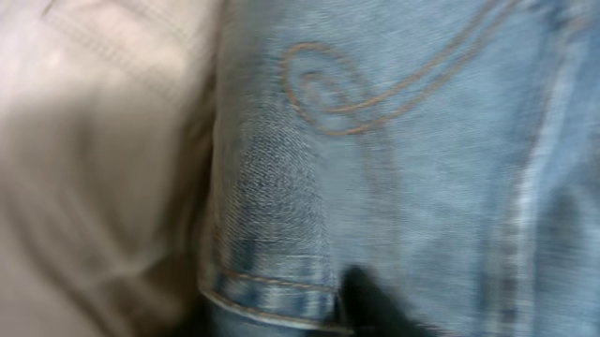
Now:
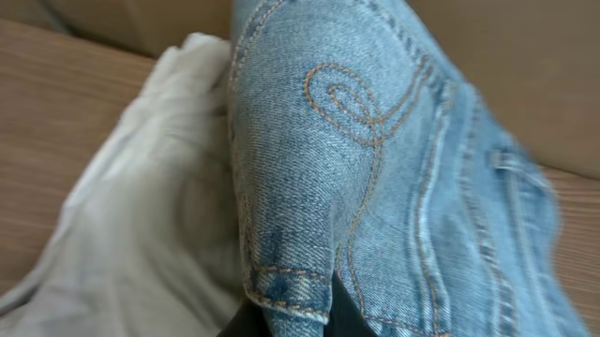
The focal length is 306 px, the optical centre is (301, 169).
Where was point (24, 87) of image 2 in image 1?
out of view
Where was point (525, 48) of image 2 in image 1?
out of view
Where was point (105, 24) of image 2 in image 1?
out of view
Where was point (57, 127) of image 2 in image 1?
out of view
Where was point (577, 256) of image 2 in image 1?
out of view
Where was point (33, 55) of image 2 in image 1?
out of view
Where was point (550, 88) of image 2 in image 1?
out of view
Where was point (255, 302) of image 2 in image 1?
on the gripper
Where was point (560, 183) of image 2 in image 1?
out of view
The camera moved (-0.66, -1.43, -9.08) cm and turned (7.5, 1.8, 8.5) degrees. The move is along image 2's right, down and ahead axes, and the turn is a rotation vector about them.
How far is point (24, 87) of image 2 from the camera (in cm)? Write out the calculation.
In image 1: out of view, so can't triangulate
Depth by eye ≈ 23.8 cm
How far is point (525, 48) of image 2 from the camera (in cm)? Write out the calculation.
In image 1: out of view, so can't triangulate
Depth by eye ≈ 20.3 cm
